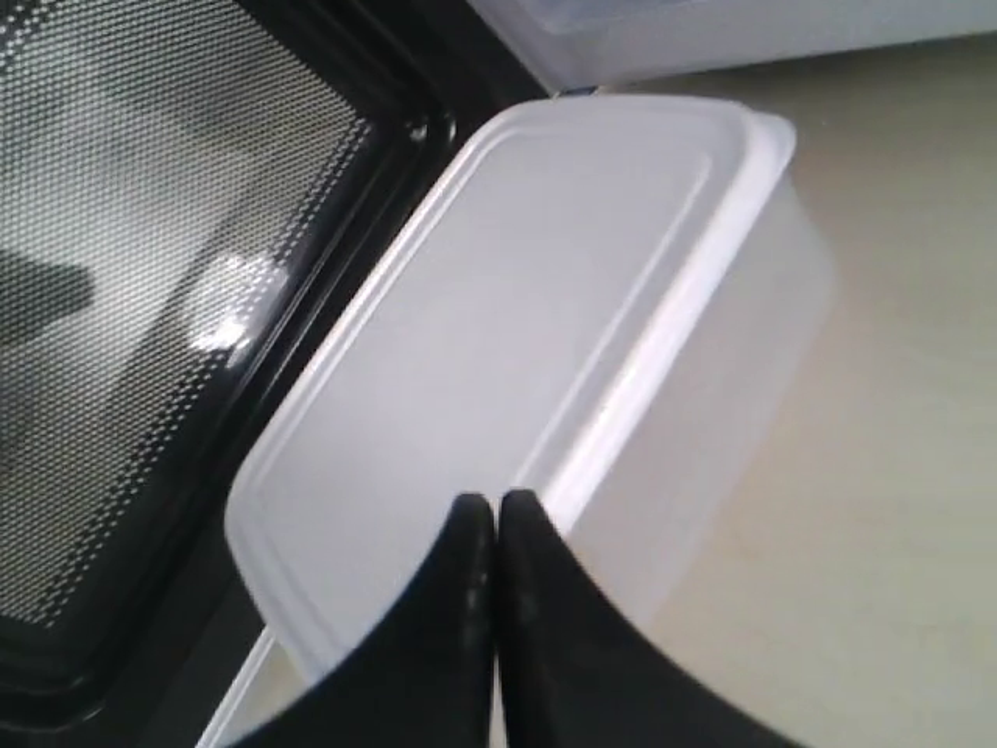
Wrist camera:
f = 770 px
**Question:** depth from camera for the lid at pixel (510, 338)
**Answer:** 21.1 cm

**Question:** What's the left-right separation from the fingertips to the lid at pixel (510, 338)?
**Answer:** right 0.6 cm

